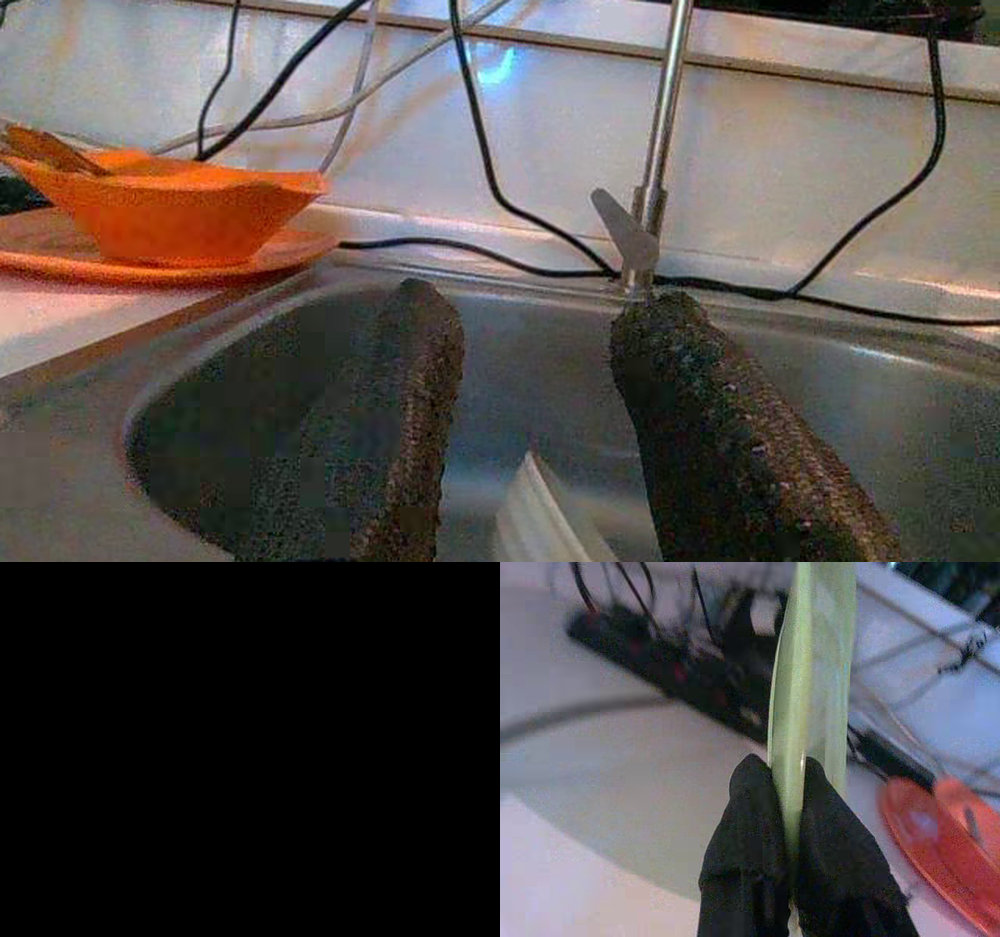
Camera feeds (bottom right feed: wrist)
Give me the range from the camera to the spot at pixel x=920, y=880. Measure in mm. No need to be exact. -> 327 millimeters
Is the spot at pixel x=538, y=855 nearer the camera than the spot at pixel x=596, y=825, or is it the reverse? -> the spot at pixel x=538, y=855
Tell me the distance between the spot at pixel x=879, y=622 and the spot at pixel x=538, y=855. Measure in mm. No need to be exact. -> 562 millimeters
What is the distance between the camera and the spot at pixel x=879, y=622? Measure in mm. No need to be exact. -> 530 millimeters
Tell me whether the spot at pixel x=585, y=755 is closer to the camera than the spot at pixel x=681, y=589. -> yes
